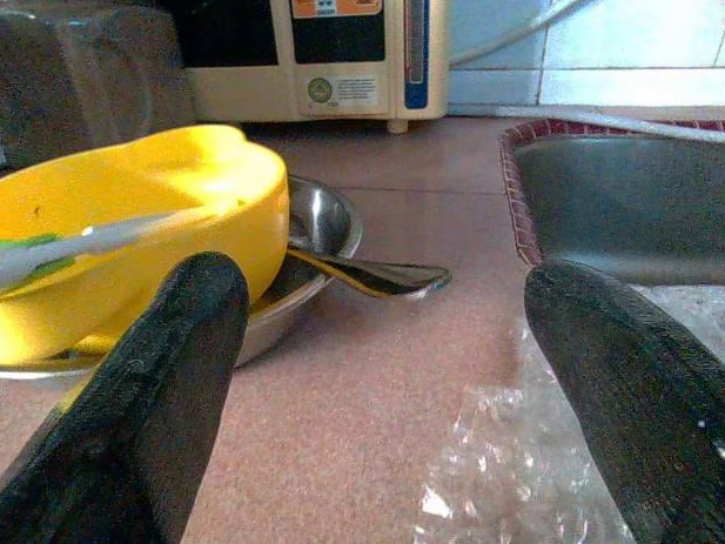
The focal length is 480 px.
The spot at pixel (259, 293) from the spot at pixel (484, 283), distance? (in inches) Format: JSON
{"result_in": 4.0}
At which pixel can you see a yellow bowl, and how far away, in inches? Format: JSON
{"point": [244, 240], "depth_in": 6.0}
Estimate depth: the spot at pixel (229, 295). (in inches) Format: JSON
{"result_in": 3.5}
